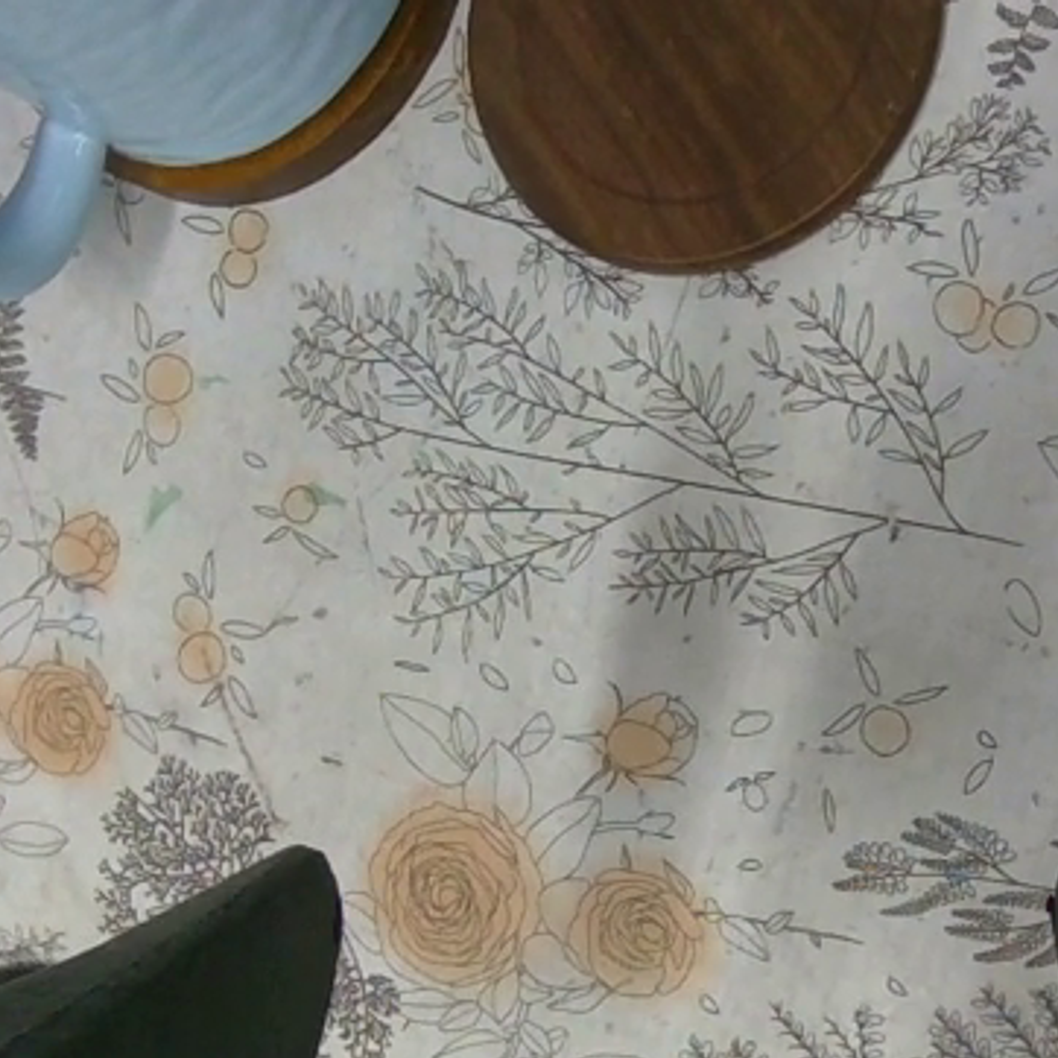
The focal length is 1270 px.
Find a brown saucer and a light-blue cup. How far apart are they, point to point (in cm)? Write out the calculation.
Brown saucer: pixel (694, 124), depth: about 22.9 cm
Light-blue cup: pixel (168, 80), depth: about 21.8 cm
Gap across the image: about 9.1 cm
Depth gap = 22.9 - 21.8 = 1.1 cm
Total distance = sqrt(gap across the image^2 + depth gap^2) = sqrt(9.1^2 + 1.1^2) = 9.2 cm
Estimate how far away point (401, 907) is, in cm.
27.0
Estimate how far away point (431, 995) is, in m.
0.270
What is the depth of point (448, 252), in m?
0.253
